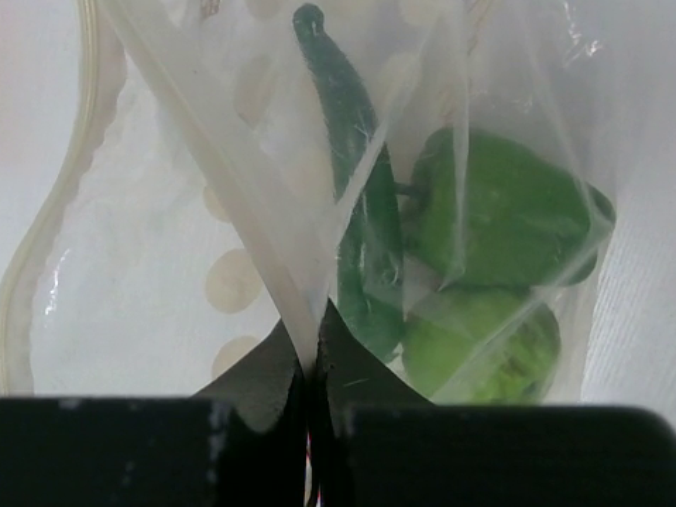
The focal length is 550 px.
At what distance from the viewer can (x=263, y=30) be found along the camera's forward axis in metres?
0.324

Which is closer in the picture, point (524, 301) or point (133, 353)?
point (524, 301)

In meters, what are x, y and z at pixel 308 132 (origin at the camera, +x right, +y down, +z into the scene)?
(-0.017, -0.071, 0.322)

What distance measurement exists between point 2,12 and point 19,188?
12.0 centimetres

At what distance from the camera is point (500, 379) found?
305 mm

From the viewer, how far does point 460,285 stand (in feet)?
0.987

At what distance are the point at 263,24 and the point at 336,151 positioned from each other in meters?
0.088

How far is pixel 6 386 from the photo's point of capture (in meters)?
0.405

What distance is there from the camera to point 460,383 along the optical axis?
0.305 meters

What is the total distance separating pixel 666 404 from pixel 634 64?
180 millimetres

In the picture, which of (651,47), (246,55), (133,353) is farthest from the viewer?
(133,353)

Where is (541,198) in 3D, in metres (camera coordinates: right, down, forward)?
(0.107, -0.029, 0.295)

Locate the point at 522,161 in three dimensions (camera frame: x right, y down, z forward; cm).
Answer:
(9.8, -4.8, 29.6)

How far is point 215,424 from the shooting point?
3.7 centimetres

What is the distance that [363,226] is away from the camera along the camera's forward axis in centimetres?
31.4

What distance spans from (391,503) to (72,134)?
392mm

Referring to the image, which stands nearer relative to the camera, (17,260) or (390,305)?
(390,305)

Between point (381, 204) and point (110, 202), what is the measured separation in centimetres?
18.7

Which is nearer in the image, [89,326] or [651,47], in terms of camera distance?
[651,47]

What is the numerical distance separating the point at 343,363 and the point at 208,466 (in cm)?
6.3

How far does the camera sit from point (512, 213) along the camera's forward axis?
0.972 ft

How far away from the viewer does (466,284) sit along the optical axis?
0.300 m

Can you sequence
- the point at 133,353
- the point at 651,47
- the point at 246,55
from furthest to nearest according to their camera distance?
the point at 133,353 → the point at 246,55 → the point at 651,47
